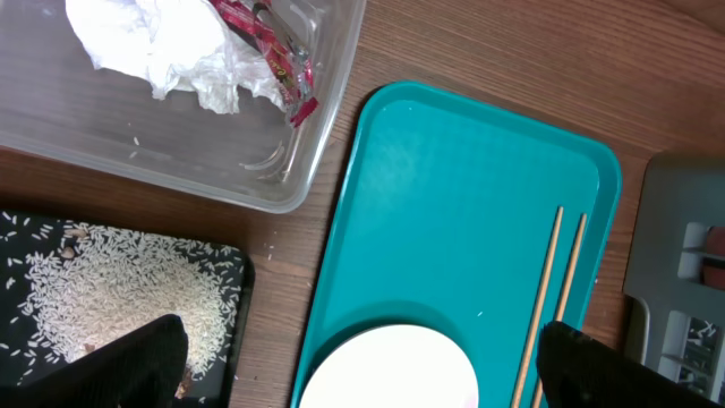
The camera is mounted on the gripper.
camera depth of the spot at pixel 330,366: 350 millimetres
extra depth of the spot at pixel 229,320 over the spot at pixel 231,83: 48 millimetres
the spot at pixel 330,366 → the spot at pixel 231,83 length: 267 millimetres
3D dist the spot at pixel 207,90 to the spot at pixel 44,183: 154 millimetres
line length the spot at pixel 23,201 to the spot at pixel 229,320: 190 millimetres
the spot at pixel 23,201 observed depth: 293 millimetres
